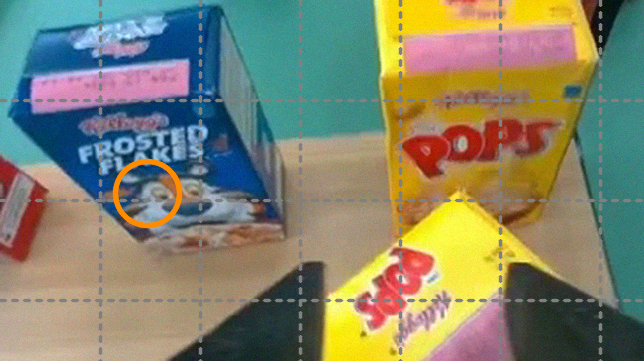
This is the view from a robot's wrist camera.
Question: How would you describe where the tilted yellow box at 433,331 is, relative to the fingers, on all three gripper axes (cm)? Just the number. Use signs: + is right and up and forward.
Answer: 0.6, -2.5, 2.2

